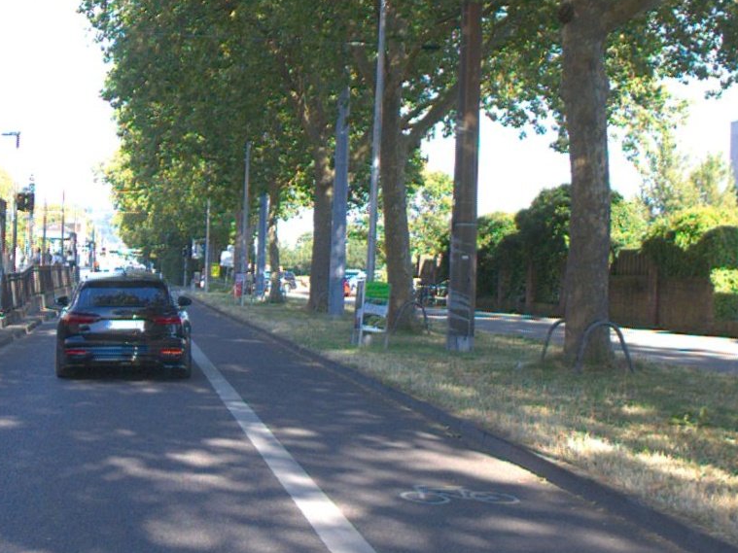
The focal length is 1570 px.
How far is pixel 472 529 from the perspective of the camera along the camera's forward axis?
9.38 m

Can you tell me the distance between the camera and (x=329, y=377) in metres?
21.7

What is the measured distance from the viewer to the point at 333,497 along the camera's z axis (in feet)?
34.5

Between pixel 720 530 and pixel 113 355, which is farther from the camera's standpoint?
pixel 113 355

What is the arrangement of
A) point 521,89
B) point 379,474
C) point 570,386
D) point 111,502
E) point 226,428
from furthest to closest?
point 521,89, point 570,386, point 226,428, point 379,474, point 111,502

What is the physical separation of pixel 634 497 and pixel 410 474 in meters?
2.02

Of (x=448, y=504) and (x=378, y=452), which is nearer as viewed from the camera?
(x=448, y=504)

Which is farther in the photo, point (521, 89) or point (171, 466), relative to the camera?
point (521, 89)

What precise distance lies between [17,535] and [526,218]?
171 feet

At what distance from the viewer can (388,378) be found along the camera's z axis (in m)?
19.9

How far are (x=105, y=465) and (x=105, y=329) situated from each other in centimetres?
839

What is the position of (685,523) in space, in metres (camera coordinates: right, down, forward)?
(1.79, 1.34, 9.29)

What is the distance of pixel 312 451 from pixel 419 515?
338cm

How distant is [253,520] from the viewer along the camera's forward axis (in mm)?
9467

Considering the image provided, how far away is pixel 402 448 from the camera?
1355 centimetres

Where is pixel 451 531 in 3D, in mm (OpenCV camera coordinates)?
(474, 1416, 9329)

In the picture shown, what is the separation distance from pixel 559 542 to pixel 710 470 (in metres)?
2.76

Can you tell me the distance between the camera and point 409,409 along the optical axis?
1700cm

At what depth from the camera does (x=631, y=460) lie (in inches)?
471

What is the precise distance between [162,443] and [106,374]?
8687 mm

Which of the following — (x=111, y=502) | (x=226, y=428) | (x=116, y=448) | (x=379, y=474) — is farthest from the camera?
(x=226, y=428)

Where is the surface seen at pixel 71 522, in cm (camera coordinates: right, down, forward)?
(-177, 140, 925)

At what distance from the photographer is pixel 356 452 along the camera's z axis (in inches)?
519
